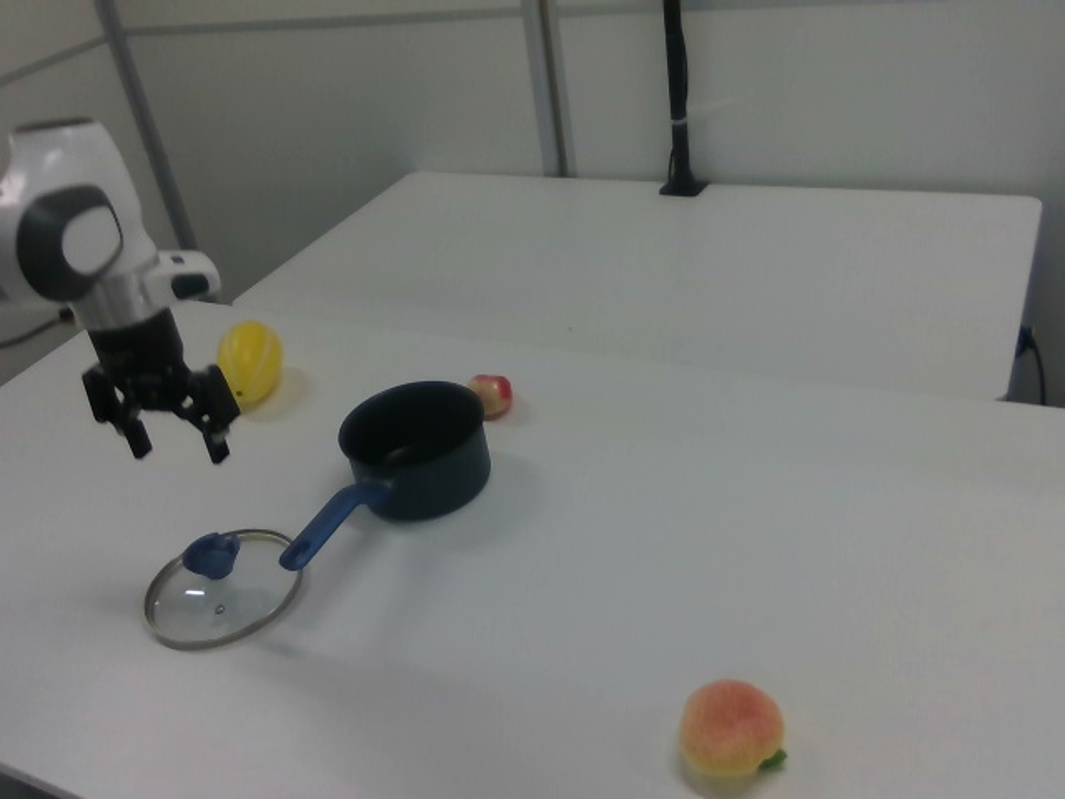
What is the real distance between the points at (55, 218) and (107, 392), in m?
0.267
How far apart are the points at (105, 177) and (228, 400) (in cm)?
23.4
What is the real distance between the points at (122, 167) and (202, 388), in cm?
20.8
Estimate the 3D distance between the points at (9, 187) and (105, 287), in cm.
12.0
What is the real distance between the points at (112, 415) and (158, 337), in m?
0.133
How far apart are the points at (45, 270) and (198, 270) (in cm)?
16.4
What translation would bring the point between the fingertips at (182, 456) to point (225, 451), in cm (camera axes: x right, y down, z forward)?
5.1, -0.6, -2.3
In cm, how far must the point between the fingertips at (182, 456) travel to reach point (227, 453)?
5.7
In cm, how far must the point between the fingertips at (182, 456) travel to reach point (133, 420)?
6.0
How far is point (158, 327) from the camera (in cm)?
92.5
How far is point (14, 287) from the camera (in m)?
0.775
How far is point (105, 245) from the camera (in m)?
0.820
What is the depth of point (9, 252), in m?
0.759
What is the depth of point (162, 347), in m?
0.932
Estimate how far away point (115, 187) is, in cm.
85.6
